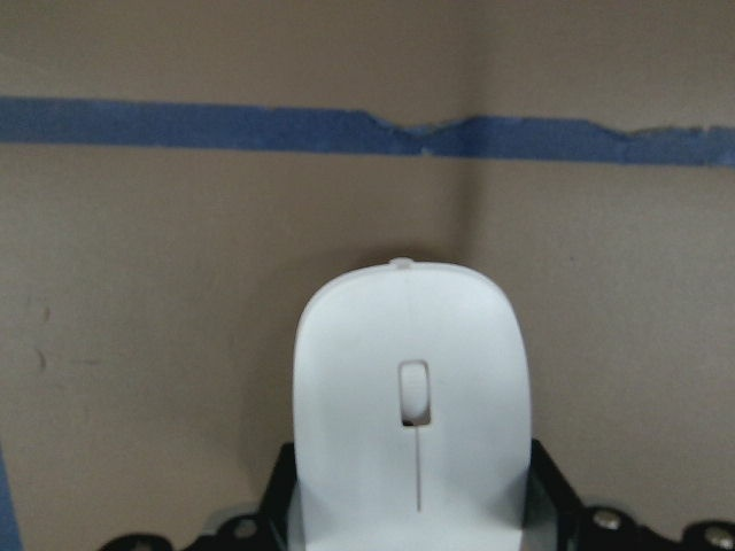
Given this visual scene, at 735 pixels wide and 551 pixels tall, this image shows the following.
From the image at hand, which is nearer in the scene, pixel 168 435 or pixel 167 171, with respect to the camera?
pixel 167 171

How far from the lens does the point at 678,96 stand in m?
0.13

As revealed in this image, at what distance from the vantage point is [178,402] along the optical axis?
14.9 centimetres

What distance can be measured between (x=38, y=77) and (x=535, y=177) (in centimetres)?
11.9

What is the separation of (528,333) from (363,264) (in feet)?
0.17

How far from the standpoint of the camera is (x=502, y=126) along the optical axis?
13.0cm

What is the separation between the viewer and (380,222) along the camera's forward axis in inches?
5.35

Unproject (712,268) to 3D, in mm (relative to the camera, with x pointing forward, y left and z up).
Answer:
(148, -95, 2)

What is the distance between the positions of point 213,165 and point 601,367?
0.12 m

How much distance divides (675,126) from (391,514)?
121mm

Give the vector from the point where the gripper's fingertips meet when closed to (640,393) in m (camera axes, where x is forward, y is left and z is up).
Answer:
(0.000, -0.069, 0.022)

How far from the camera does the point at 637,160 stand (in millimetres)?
136

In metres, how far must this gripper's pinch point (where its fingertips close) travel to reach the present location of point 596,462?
0.06

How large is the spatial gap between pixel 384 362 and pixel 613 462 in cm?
9.1

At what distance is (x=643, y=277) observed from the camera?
147 millimetres

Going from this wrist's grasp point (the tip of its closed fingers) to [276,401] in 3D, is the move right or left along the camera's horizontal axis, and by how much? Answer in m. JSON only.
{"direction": "left", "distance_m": 0.038}

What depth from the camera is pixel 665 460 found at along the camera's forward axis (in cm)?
17.0

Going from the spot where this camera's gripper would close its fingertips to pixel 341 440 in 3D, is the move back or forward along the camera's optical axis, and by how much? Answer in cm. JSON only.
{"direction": "back", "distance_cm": 2.9}

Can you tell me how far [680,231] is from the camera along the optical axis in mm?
143

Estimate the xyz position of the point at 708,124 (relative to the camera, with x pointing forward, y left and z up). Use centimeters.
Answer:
(13.4, -8.5, 3.8)

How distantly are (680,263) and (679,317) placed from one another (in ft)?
0.06

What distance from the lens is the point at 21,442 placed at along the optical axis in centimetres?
15.0

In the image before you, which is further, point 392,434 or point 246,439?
point 246,439

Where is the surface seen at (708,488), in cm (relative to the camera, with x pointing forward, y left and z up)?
(17.6, -11.2, -7.1)
